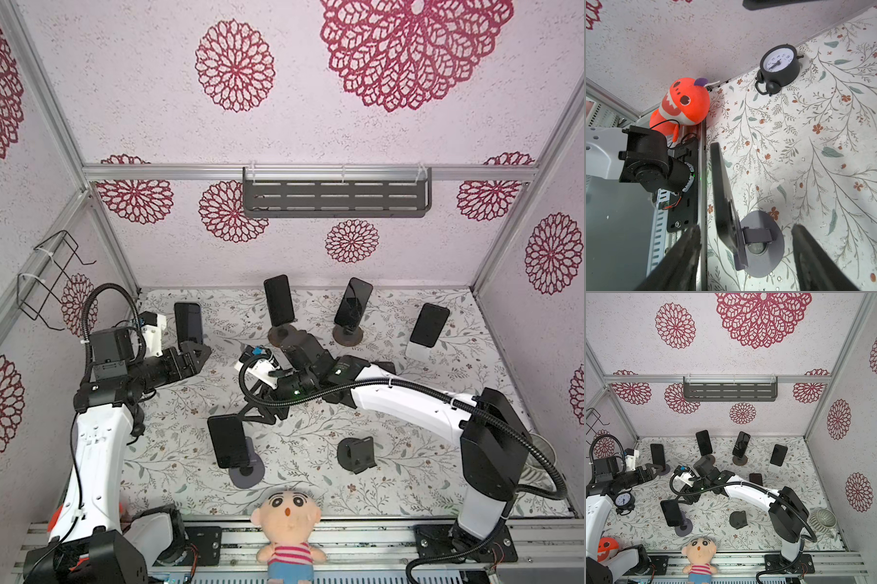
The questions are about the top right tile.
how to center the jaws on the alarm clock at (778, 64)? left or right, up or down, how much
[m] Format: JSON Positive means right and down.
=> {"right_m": 0.076, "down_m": -0.067}
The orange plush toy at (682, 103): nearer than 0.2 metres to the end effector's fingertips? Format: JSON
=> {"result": false}
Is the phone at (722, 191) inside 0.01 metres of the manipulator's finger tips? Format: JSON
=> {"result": false}
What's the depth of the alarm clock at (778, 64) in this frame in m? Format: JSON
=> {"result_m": 0.363}
